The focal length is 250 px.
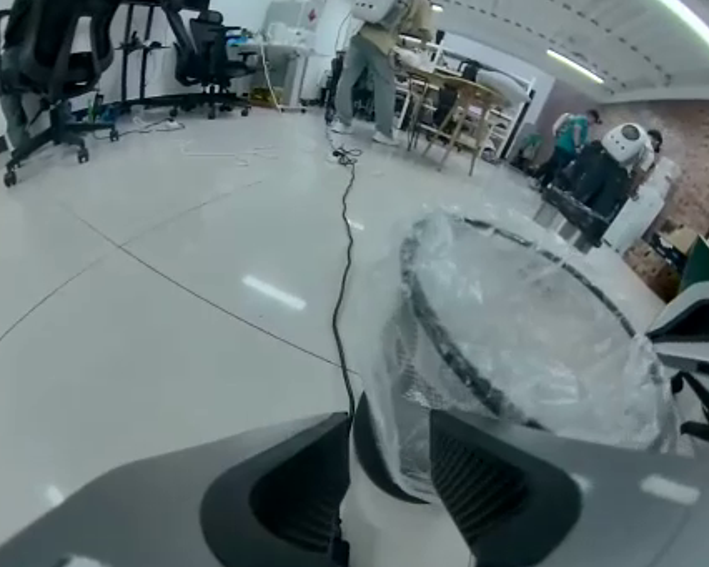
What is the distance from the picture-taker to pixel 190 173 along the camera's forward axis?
819 mm

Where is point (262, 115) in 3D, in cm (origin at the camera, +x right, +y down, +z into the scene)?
(-92.7, -160.8, 216.6)

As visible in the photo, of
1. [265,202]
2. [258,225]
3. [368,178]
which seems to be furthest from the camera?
[368,178]

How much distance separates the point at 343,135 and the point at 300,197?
1542 mm

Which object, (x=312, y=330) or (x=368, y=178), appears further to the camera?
(x=368, y=178)

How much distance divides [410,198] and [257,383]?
96.3 centimetres

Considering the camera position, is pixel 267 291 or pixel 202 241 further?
pixel 202 241

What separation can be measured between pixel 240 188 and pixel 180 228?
292mm

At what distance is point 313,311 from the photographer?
44.7 centimetres

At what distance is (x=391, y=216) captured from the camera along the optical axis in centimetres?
84.8

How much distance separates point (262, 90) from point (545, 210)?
3.614 meters

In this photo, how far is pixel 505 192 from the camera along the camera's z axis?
1.997 meters

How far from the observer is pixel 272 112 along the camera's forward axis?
2480 mm

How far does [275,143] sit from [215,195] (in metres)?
0.807

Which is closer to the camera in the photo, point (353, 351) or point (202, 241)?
point (353, 351)

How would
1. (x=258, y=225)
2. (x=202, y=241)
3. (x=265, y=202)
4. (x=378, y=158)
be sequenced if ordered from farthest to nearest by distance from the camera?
(x=378, y=158) → (x=265, y=202) → (x=258, y=225) → (x=202, y=241)

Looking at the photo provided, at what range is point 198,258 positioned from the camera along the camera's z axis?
19.39 inches

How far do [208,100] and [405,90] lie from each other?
3605mm

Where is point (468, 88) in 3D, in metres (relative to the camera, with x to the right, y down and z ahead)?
(0.822, -1.535, 1.547)

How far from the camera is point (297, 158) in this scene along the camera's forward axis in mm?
1171

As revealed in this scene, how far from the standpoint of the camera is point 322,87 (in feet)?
13.519

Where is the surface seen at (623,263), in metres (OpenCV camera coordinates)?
(2.610, -0.238, 1.636)

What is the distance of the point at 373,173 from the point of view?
123.0cm
